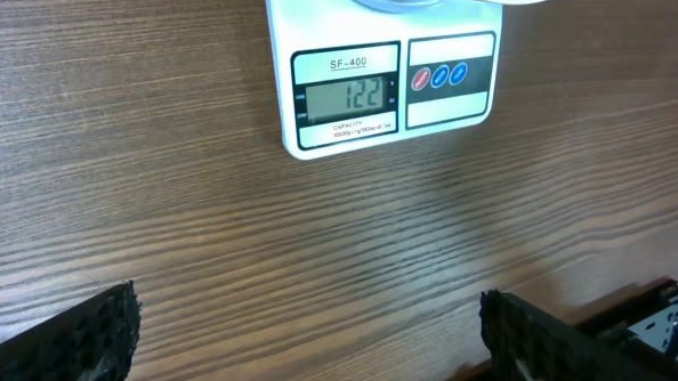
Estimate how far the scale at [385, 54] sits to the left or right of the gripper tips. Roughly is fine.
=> right by 4 centimeters
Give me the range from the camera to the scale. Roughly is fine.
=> 21 centimeters
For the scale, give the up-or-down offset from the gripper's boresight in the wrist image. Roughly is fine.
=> up by 4 centimeters
